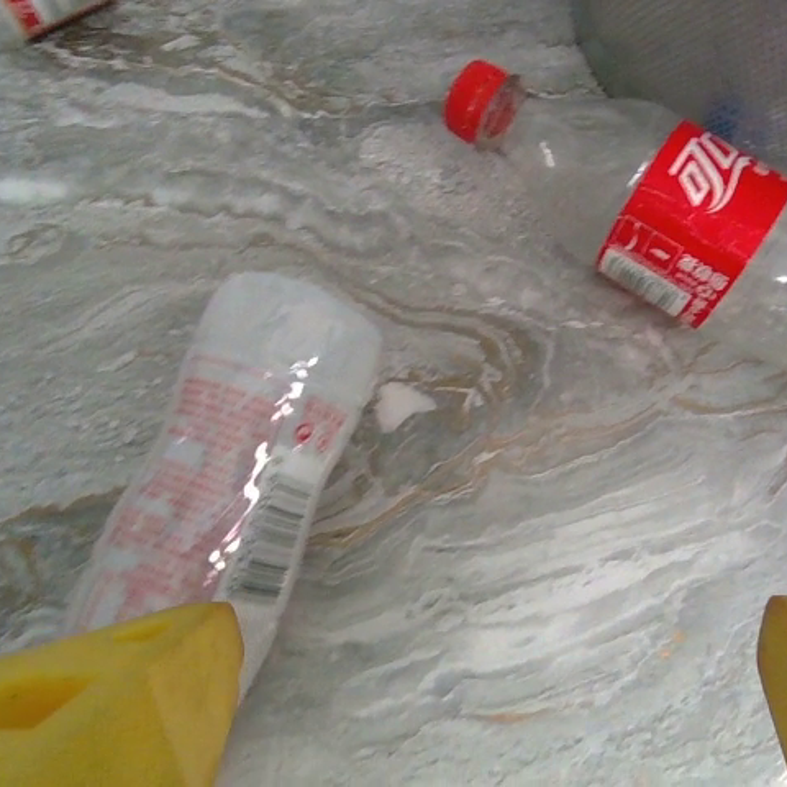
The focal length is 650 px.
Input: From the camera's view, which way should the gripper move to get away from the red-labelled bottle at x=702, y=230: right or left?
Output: left
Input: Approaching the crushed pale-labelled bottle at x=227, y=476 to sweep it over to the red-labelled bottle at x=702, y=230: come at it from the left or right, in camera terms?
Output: left
